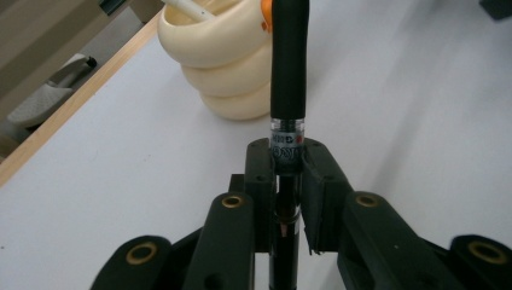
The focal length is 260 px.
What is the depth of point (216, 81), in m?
0.20
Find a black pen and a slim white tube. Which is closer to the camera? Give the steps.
Black pen: pixel (286, 231), depth ≈ 9.2 cm
Slim white tube: pixel (196, 12), depth ≈ 20.6 cm
Compare the depths: 9.2 < 20.6
Closer to the camera: black pen
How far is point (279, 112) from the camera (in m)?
0.08
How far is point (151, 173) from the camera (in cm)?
25.5
